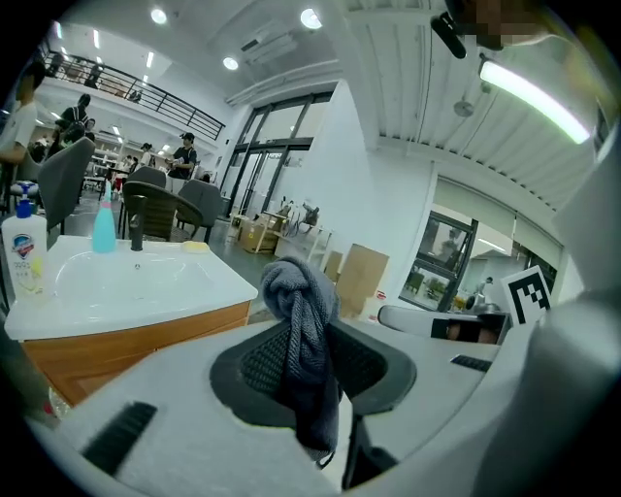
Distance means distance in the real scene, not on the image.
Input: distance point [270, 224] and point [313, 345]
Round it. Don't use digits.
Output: Two hundred fifty-nine centimetres
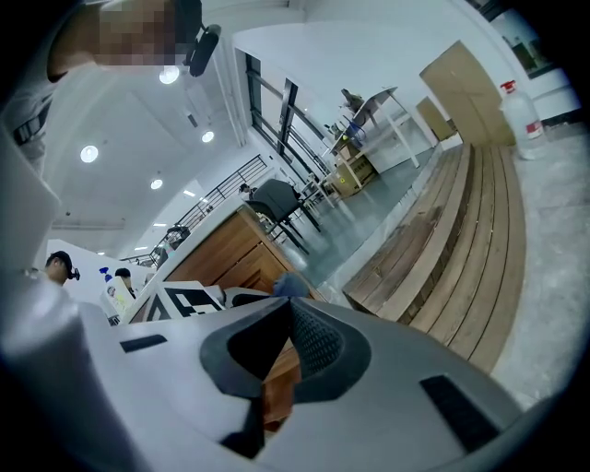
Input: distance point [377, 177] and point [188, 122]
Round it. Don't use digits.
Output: Five hundred forty-one centimetres
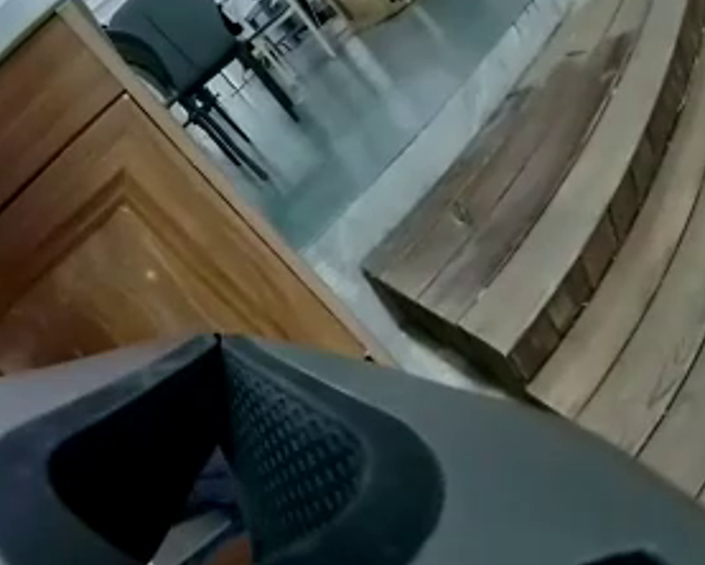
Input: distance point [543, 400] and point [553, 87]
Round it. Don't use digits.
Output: Fifty-nine centimetres
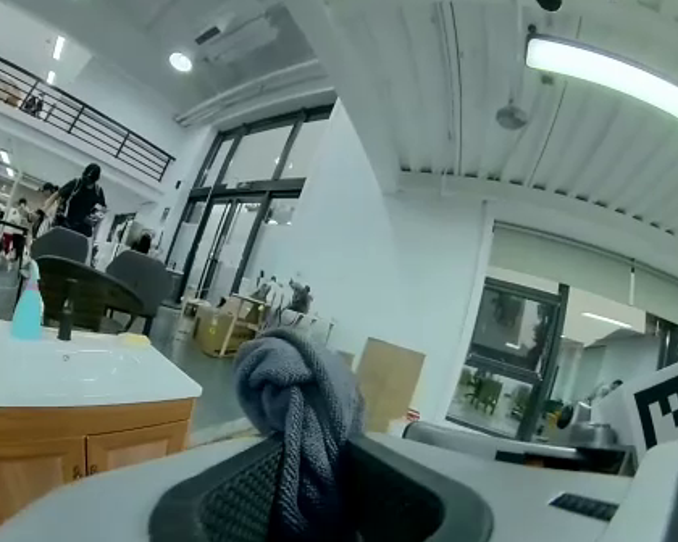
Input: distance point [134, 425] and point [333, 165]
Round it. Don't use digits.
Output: Three hundred fifty-four centimetres
